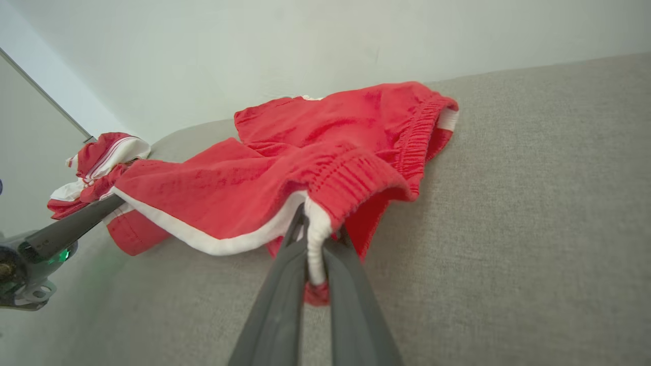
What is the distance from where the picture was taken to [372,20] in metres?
0.433

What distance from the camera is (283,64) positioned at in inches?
22.01

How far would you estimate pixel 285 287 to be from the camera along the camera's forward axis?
0.220 feet

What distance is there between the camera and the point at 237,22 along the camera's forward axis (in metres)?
0.530

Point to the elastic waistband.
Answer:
(356, 180)

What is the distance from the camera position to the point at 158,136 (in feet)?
3.200

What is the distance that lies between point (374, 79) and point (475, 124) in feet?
1.135

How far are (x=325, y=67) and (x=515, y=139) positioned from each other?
44.1cm

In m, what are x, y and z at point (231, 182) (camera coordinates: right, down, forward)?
(-0.081, -0.017, 0.214)

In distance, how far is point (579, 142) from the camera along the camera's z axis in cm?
16.2

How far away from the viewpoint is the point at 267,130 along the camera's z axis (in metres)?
0.318

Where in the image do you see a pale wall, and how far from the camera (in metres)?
(304,45), 0.510 metres

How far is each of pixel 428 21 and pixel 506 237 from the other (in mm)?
419

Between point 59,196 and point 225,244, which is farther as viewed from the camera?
point 59,196

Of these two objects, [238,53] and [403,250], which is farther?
[238,53]

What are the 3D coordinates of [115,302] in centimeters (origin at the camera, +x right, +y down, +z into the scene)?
(-19.8, 9.5, 22.6)

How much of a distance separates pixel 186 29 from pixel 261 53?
0.214 m

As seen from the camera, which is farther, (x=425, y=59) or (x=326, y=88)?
(x=326, y=88)

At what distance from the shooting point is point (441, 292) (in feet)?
0.426
